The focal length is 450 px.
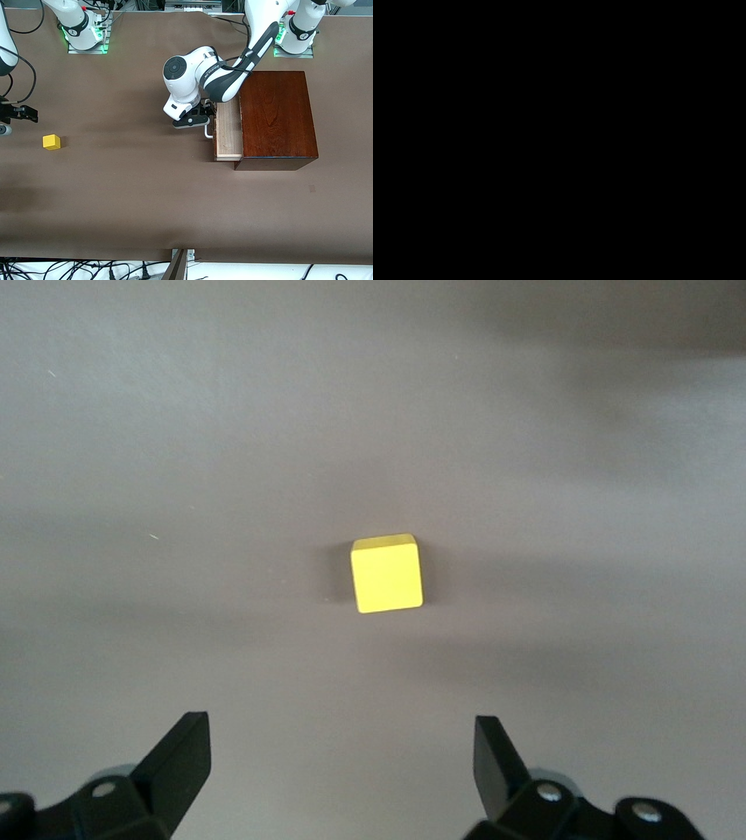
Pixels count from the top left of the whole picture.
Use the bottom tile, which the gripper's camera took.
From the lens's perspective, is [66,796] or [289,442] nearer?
[289,442]

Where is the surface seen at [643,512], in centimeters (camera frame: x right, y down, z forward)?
(22.6, -4.1, 37.7)

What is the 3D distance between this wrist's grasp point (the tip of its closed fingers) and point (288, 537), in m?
0.240

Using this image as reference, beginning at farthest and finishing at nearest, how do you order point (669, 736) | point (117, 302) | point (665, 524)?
point (669, 736), point (665, 524), point (117, 302)

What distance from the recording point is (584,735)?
425mm

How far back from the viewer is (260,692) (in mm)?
414

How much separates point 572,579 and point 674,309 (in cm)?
22.2

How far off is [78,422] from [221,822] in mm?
392

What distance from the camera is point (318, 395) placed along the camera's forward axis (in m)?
0.356

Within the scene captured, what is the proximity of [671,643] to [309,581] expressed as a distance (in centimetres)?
33.0

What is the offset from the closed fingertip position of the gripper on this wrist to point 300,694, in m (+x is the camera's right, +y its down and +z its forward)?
(-0.059, 0.062, 0.251)

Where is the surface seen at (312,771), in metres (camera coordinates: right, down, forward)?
(-0.062, 0.202, 0.433)

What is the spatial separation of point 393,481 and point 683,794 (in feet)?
1.368

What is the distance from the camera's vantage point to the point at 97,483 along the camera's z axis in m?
0.371

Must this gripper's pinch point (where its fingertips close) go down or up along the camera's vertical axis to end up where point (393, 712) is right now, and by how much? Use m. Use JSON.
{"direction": "down", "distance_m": 0.081}

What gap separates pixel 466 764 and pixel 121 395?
17.42 inches

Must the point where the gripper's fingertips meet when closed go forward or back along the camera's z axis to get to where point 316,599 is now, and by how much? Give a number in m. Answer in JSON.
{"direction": "forward", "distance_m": 0.230}

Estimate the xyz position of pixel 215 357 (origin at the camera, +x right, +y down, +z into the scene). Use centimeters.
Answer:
(-12.6, -15.9, 35.0)

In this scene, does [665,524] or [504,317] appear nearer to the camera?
[504,317]

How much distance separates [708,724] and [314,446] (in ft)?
1.457

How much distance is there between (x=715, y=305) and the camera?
342 millimetres

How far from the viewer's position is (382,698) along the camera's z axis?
0.415 metres

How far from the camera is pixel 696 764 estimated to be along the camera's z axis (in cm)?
43.2

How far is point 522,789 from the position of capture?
106 mm

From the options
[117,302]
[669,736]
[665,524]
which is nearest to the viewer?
[117,302]

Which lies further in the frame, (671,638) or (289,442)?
(671,638)

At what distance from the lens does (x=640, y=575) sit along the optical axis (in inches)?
15.34
